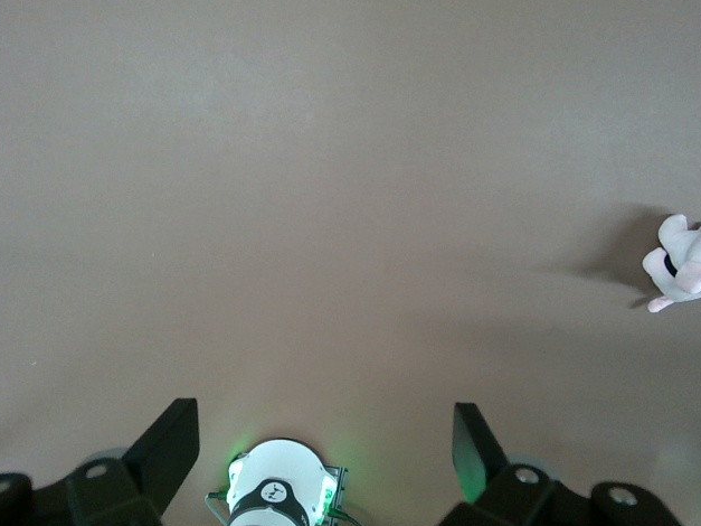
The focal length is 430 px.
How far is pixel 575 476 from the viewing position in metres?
0.69

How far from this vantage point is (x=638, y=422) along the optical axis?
2.176 ft

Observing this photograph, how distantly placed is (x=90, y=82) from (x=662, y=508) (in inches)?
28.63

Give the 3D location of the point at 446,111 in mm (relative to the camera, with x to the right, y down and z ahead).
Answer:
(130, -204, 582)

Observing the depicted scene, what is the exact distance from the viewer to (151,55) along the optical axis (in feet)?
1.92

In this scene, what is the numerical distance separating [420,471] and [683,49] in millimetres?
707

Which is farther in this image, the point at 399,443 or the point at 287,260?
the point at 399,443

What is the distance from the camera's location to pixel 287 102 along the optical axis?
23.20 inches

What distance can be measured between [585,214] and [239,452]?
64.8 cm

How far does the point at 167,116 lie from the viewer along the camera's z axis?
60.2 cm

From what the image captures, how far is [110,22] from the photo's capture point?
57.9 centimetres

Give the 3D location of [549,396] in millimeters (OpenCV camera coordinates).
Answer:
(307, 206, 662)

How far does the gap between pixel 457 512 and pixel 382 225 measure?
544mm

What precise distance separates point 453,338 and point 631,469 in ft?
1.20

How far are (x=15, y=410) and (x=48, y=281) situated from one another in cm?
24.1

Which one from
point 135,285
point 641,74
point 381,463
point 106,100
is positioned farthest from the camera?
point 381,463

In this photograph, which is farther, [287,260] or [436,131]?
[287,260]

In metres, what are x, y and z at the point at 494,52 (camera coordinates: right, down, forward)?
(0.189, -0.276, 0.563)

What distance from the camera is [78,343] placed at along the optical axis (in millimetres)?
684

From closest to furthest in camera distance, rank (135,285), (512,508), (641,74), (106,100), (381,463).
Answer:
1. (512,508)
2. (641,74)
3. (106,100)
4. (135,285)
5. (381,463)

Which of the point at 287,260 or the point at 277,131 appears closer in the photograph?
the point at 277,131

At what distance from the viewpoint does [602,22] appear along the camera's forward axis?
0.55m

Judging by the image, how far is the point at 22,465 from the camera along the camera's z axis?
0.74 metres
